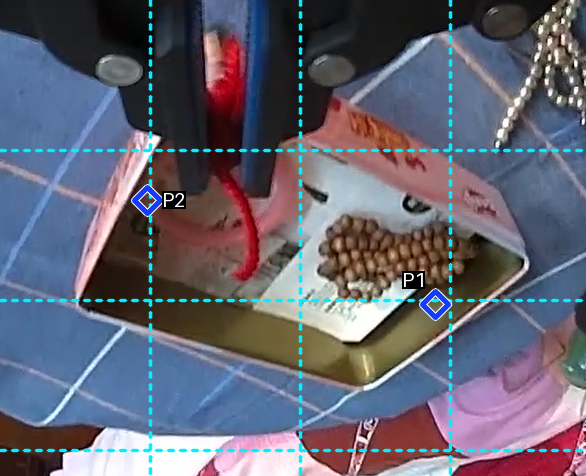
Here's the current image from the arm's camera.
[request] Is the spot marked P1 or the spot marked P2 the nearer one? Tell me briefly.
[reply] Looks like the spot marked P2.
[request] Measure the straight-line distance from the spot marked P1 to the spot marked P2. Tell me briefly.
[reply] That's roughly 18 centimetres.
